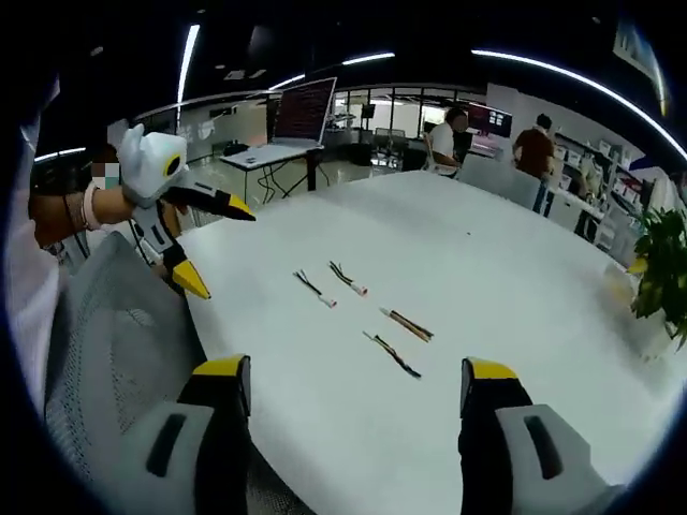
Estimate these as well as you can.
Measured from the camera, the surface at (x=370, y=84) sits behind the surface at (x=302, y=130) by 4024 mm.
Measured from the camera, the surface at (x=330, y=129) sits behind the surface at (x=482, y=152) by 2076 mm.
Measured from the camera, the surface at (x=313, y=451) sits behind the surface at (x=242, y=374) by 70 mm.
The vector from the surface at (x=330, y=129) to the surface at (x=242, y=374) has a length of 5615 mm.
